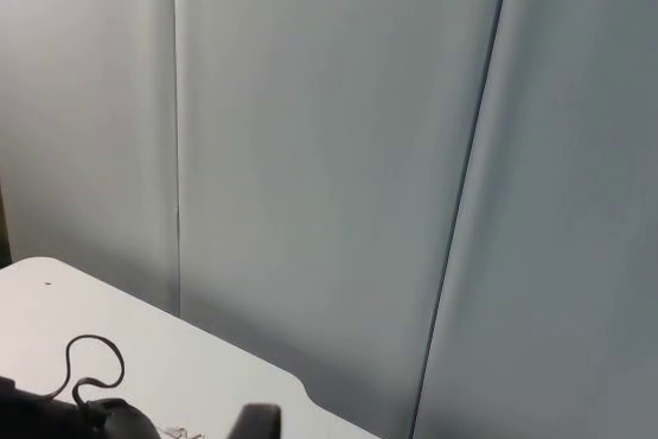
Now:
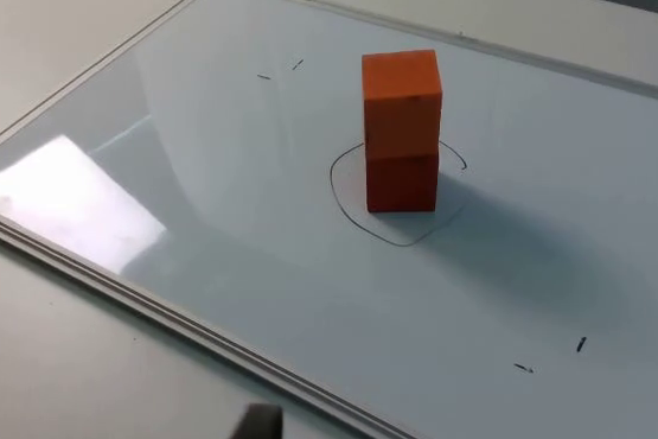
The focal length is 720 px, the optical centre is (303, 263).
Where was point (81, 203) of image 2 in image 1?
out of view
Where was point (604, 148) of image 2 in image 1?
out of view
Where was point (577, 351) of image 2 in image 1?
out of view
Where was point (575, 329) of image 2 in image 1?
out of view
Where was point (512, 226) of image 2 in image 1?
out of view
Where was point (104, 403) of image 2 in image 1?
out of view
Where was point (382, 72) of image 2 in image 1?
out of view
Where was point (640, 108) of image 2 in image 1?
out of view
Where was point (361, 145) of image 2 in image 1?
out of view
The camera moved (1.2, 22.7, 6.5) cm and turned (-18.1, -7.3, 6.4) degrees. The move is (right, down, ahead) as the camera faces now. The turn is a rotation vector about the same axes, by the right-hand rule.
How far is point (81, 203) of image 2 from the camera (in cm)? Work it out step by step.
Same point in image 1: out of view, so can't triangulate
Depth ≈ 56.2 cm
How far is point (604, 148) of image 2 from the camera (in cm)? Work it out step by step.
Same point in image 1: out of view, so can't triangulate
Depth ≈ 55.5 cm
